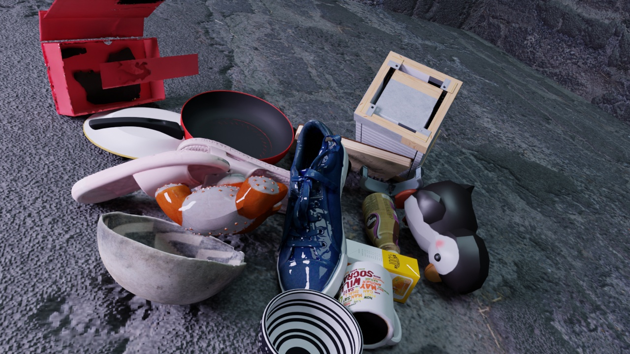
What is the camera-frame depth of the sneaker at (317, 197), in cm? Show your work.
Edge pixels: (321, 122), (298, 289)
Physical size parallel to the image plane: about 24.3 cm
Size in the image = sqrt((321 - 298)^2 + (289 - 122)^2) = 169 px
Focal length: about 450 px
Distance from the camera = focal length * physical size / size in the image = 450 * 24.3 / 169 = 64.7 cm
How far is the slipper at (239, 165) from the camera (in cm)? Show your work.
Edge pixels: (183, 140), (289, 183)
Physical size parallel to the image plane: about 18.8 cm
Size in the image = sqrt((289 - 183)^2 + (183 - 140)^2) = 114 px
Distance from the camera = focal length * physical size / size in the image = 450 * 18.8 / 114 = 74.2 cm
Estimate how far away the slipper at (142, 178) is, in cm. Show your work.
Edge pixels: (72, 196), (224, 160)
Physical size parallel to the image plane: about 22.4 cm
Size in the image = sqrt((224 - 72)^2 + (196 - 160)^2) = 156 px
Distance from the camera = focal length * physical size / size in the image = 450 * 22.4 / 156 = 64.6 cm
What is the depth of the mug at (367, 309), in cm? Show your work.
Edge pixels: (359, 261), (376, 348)
Physical size parallel to the image plane: about 12.1 cm
Size in the image = sqrt((376 - 359)^2 + (348 - 261)^2) = 89 px
Distance from the camera = focal length * physical size / size in the image = 450 * 12.1 / 89 = 61.2 cm
